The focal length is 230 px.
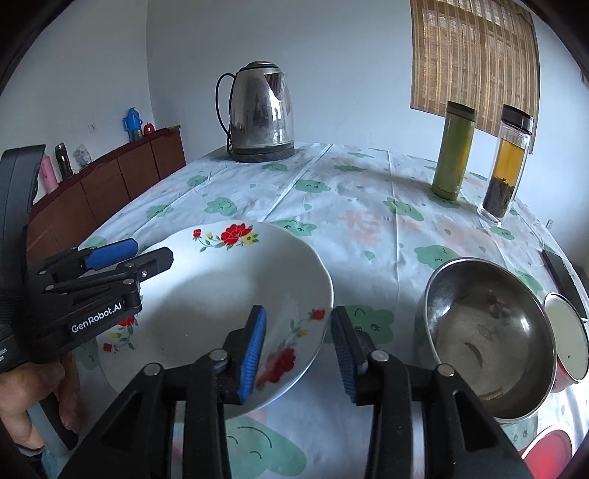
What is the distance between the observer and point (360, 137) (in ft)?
4.97

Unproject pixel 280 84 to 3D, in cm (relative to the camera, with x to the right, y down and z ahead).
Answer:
(-3.6, -36.9, 39.3)

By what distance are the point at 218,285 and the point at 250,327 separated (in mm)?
89

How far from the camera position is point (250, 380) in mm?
74

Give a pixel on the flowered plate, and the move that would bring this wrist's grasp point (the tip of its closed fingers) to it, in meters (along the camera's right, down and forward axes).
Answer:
[221, 295], offset (-0.059, -0.005, 0.035)

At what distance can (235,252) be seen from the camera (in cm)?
18.9

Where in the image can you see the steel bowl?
(489, 339)

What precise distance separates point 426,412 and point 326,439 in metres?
0.09

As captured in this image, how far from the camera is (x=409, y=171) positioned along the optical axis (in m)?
0.46

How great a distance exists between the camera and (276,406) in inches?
4.88

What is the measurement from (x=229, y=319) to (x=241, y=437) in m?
0.08

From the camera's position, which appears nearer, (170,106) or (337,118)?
(337,118)

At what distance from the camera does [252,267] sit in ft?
0.58

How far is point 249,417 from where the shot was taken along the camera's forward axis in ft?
0.38

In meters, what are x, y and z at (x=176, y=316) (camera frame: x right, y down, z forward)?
(-0.095, 0.049, 0.156)

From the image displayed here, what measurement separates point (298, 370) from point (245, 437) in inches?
2.67

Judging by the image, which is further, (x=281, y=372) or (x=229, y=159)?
(x=229, y=159)

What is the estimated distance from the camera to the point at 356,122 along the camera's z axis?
1447mm

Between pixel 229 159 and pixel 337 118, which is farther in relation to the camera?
pixel 337 118
